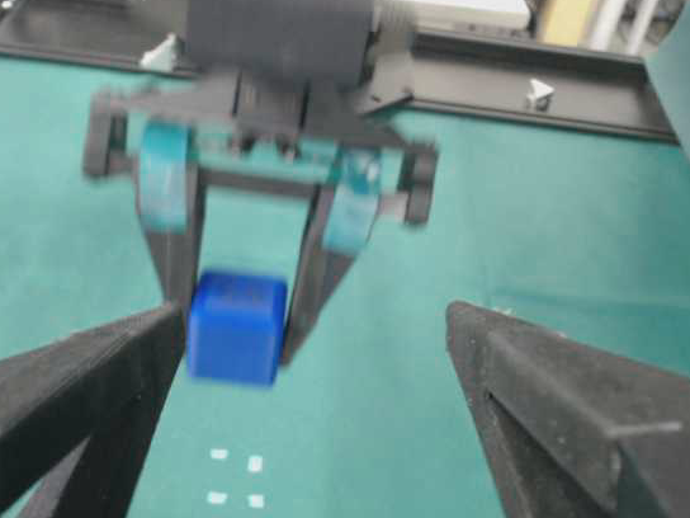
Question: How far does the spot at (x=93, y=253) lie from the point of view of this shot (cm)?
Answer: 54.1 centimetres.

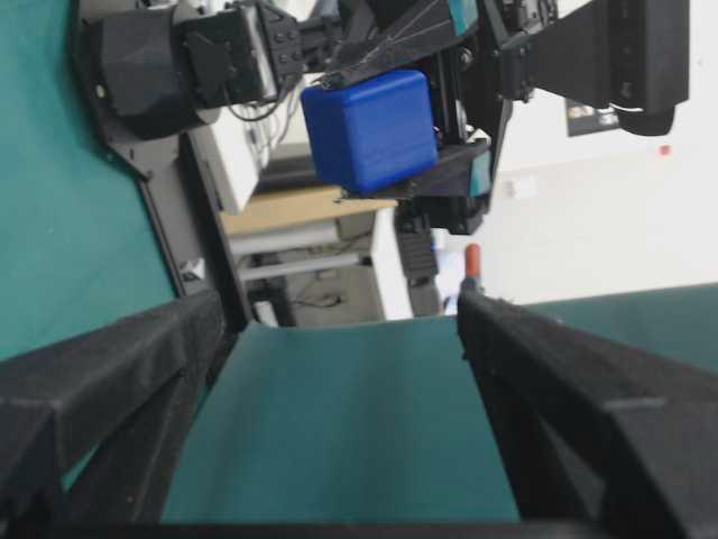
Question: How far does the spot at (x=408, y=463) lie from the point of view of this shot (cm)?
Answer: 68.7 centimetres.

